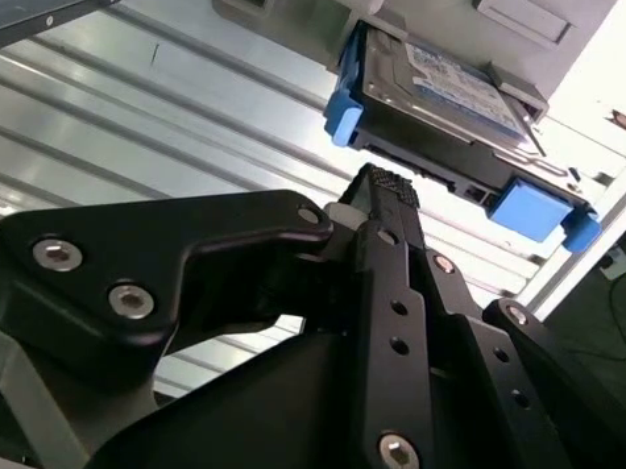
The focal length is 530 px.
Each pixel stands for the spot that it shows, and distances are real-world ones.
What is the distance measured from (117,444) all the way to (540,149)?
21.4cm

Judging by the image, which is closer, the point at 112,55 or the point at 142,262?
the point at 142,262

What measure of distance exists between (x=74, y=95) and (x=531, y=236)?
313 mm

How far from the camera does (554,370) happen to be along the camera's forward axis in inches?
3.98

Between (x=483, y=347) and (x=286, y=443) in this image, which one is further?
(x=483, y=347)

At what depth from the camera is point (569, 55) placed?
305mm

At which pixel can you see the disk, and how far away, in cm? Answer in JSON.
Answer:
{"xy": [448, 112], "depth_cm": 20.7}

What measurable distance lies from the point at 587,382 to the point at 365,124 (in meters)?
0.12

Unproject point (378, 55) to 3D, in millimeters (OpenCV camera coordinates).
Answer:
(30, -80, 232)

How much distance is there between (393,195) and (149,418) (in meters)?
0.10

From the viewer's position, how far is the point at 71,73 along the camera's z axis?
1.174 ft

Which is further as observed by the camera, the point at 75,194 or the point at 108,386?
the point at 75,194

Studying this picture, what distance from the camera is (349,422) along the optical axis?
67mm

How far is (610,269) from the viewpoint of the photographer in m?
1.32

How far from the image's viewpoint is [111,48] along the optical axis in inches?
13.62

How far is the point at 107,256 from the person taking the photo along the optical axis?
0.08m

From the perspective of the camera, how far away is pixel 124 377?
0.07m

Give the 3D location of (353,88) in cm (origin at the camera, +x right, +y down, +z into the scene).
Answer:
(1.6, -5.5, 19.5)
